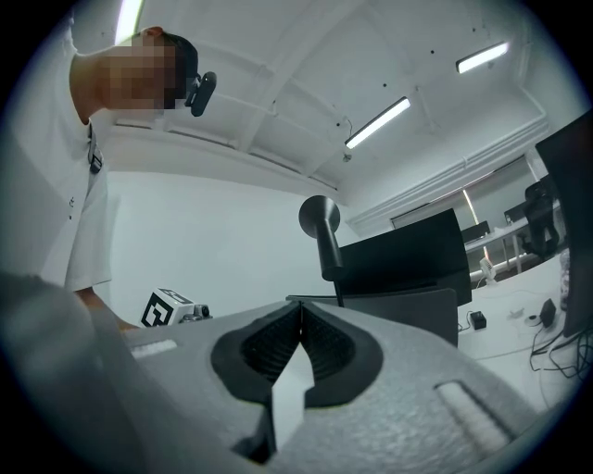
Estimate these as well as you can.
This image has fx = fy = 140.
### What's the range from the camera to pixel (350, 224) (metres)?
3.38 metres

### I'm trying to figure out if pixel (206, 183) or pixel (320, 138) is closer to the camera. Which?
pixel (206, 183)

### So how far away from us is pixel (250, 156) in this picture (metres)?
2.35 metres

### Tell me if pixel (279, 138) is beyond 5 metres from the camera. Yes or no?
no

